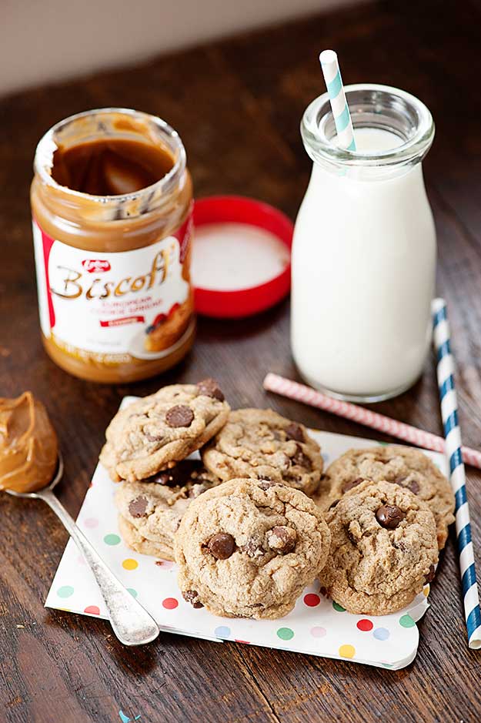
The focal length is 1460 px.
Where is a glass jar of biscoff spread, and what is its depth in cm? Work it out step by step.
Position in the image: (114, 244)
Opposite edges: (107, 110), (118, 380)
Apparent size = sqrt((118 - 107)^2 + (380 - 110)^2) = 270 px
Actual size ≈ 12.7 cm
Distance = focal length * actual size / apparent size = 1460 * 12.7 / 270 = 68.7 cm
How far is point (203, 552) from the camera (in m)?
0.581
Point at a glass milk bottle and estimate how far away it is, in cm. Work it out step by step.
Position in the image: (365, 249)
Opposite edges: (355, 399), (374, 85)
Apparent size = sqrt((374 - 355)^2 + (399 - 85)^2) = 315 px
Actual size ≈ 14.2 cm
Distance = focal length * actual size / apparent size = 1460 * 14.2 / 315 = 65.8 cm
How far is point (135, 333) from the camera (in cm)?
69.4
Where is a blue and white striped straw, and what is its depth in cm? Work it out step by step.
Position in the image: (338, 99)
Opposite edges: (326, 50), (349, 150)
Apparent size = sqrt((349 - 326)^2 + (150 - 50)^2) = 103 px
Actual size ≈ 4.3 cm
Distance = focal length * actual size / apparent size = 1460 * 4.3 / 103 = 61.0 cm
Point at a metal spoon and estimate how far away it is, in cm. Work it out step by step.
Position in the image: (108, 584)
Opposite edges: (45, 488), (146, 642)
Apparent size = sqrt((146 - 45)^2 + (642 - 488)^2) = 184 px
Actual size ≈ 7.7 cm
Distance = focal length * actual size / apparent size = 1460 * 7.7 / 184 = 61.1 cm
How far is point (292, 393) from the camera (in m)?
0.704
